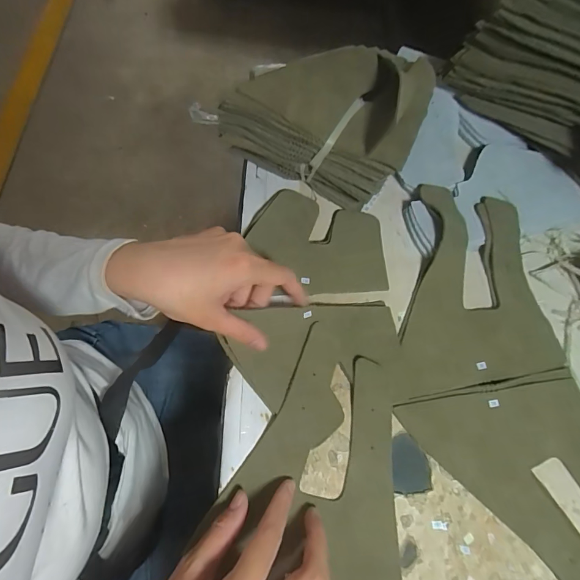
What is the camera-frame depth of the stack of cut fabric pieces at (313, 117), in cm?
35.6
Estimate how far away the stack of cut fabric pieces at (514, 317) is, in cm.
33.5
